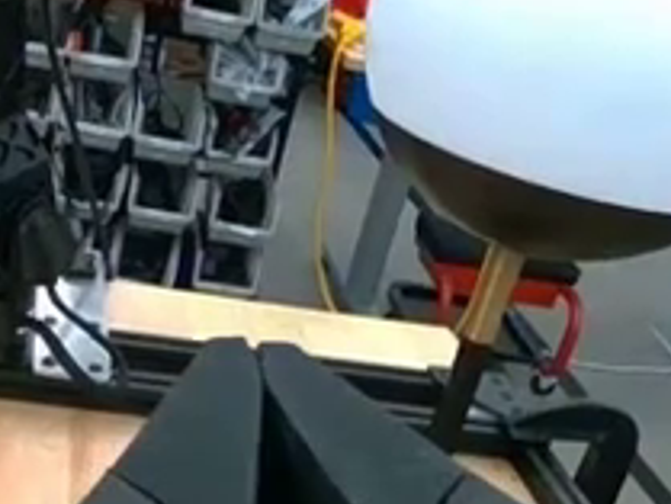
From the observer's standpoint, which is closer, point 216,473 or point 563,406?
point 216,473

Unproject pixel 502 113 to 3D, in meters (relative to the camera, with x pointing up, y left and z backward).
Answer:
(0.057, -0.065, -0.438)

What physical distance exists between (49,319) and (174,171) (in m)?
1.682

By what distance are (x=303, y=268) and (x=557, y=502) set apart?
2162 millimetres

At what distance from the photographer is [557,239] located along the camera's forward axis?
0.474 metres

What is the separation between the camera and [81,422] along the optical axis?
633 mm

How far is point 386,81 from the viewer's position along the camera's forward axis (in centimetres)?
47.1

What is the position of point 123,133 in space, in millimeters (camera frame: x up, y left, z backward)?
(259, 466, -2216)

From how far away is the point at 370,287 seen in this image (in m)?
2.768

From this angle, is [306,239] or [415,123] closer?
[415,123]

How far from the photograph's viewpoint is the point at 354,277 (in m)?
2.788

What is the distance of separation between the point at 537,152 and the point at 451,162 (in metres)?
0.038

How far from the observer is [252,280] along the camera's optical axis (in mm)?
2473

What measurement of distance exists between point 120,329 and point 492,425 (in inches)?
10.29

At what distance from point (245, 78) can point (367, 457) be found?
2.215 m

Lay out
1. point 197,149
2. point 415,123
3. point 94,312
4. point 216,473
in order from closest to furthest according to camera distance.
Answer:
point 216,473 → point 415,123 → point 94,312 → point 197,149

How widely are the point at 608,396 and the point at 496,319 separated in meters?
2.391

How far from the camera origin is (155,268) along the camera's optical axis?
7.832 feet

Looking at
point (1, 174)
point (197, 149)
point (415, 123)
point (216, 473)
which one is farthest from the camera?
point (197, 149)

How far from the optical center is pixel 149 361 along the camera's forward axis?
0.689m

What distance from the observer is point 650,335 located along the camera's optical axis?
10.843 ft

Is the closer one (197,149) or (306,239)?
(197,149)

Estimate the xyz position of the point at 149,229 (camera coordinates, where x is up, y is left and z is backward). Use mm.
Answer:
(51, 428, -2328)
